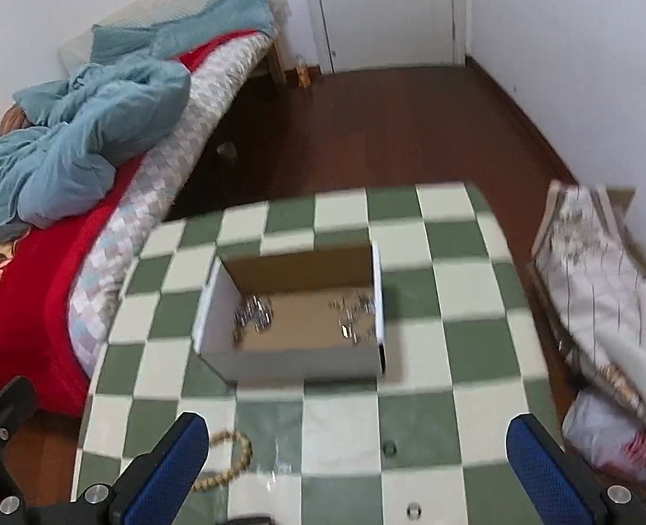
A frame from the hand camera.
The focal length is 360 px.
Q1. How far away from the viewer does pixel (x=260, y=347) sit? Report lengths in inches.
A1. Close to 15.7 inches.

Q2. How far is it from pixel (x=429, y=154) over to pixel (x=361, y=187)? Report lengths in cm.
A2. Roughly 33.6 centimetres.

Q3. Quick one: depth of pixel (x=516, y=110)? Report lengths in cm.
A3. Looks like 144.1 centimetres.

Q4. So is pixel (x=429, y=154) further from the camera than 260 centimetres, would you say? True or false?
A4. false

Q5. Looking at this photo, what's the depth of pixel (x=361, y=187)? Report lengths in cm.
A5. 127.6 centimetres.

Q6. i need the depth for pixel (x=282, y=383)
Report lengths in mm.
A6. Looks like 366 millimetres.

